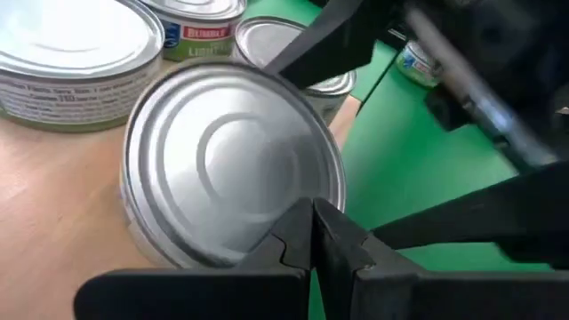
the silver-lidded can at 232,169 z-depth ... 111 mm.
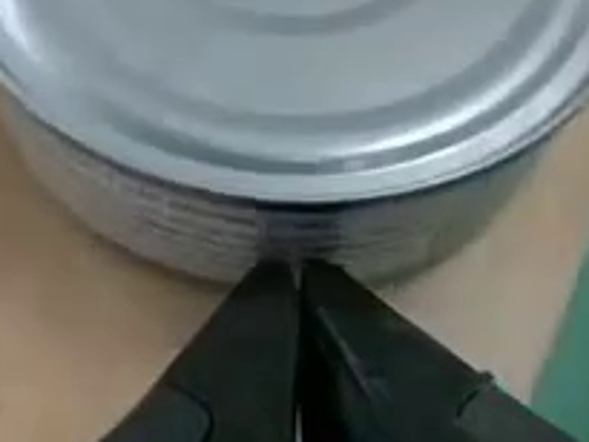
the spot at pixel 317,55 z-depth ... 101 mm.
